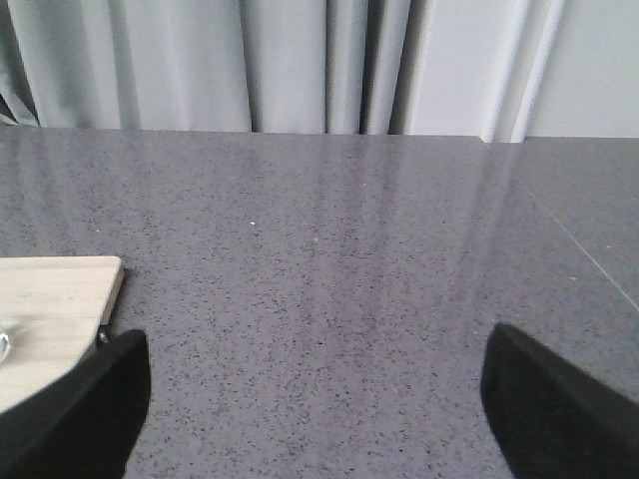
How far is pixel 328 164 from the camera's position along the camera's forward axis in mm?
653

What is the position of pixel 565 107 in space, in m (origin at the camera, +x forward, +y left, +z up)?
(0.756, -0.371, 0.187)

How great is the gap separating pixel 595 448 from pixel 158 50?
2.340ft

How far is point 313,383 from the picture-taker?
35.5 cm

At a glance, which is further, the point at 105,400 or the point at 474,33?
the point at 474,33

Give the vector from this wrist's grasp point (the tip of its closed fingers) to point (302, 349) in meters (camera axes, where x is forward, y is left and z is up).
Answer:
(0.263, 0.017, -0.062)

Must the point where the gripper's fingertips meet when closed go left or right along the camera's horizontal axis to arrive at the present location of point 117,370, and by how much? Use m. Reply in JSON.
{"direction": "left", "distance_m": 0.040}

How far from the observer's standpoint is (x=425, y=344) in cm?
39.4

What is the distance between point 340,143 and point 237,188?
0.648ft

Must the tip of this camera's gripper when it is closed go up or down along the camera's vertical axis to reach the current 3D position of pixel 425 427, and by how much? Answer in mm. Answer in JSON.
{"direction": "down", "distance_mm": 102}

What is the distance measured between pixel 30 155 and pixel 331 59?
41.2 cm

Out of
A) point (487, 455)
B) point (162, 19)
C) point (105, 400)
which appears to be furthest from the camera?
point (162, 19)

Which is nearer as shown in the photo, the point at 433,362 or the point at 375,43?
the point at 433,362

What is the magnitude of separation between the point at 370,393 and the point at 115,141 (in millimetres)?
509

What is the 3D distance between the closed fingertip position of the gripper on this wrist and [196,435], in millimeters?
237

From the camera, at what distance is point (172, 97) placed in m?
0.704

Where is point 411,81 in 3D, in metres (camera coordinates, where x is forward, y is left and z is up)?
(0.723, -0.130, 0.218)

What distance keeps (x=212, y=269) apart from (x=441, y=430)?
0.795ft

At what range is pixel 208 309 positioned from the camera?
0.411m

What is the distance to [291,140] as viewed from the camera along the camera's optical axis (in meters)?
0.710

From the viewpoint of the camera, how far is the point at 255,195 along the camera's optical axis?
574 mm

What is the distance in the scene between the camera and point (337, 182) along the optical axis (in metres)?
0.615

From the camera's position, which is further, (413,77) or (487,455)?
(413,77)

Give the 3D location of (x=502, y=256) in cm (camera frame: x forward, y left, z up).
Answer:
(50.1, -18.3, -2.8)

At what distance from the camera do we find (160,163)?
2.053 feet

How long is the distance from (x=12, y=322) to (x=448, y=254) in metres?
0.384

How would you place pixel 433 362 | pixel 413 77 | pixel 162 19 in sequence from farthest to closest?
1. pixel 413 77
2. pixel 162 19
3. pixel 433 362
